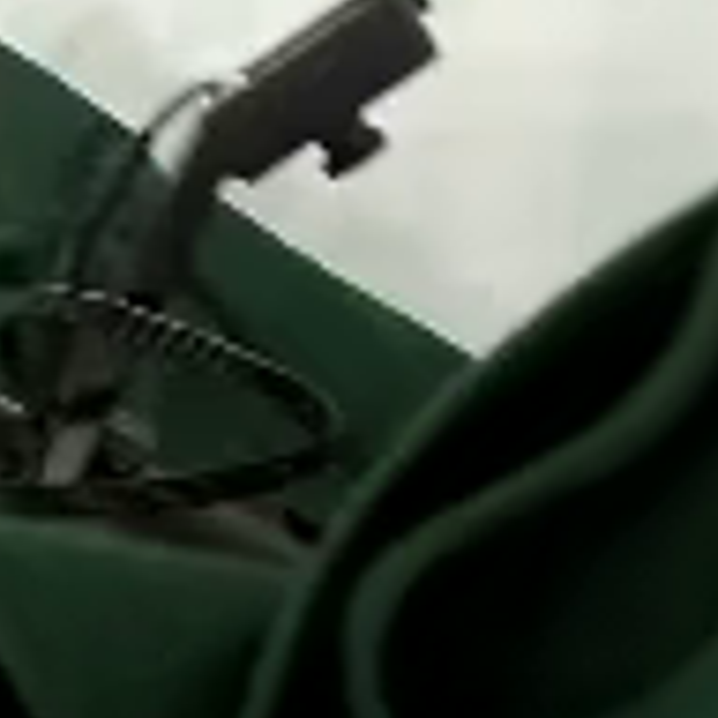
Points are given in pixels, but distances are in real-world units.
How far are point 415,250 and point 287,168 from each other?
56 mm

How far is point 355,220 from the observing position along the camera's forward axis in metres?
0.524

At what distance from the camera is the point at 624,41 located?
0.495 metres

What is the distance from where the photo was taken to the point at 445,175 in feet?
1.682

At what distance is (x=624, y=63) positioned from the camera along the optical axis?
0.493m

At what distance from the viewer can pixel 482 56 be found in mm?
517

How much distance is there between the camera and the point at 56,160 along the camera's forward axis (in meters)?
0.550

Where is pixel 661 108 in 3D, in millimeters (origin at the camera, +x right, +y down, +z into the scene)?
(81, -68, 485)

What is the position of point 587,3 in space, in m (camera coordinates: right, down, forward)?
(0.064, -0.100, 0.504)

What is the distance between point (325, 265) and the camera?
52.4 cm

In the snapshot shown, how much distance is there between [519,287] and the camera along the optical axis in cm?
49.1

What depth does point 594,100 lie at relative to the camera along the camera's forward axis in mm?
495

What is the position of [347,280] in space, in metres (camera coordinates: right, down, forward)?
(-0.004, -0.023, 0.519)
